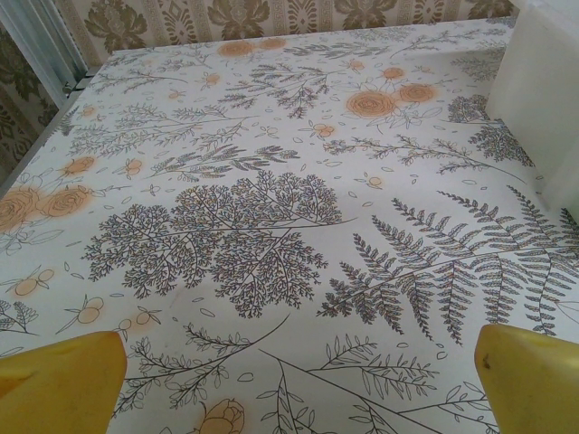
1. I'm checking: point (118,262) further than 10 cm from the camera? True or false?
True.
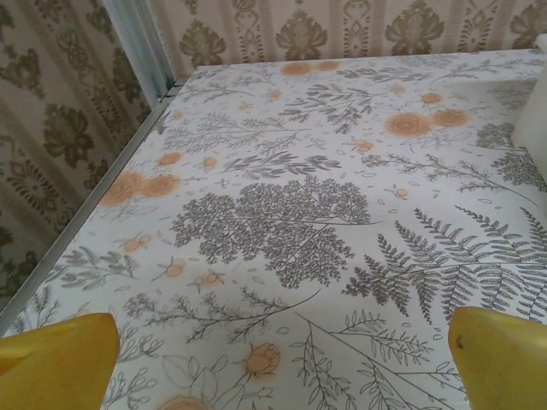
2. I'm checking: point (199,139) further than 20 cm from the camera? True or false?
True.
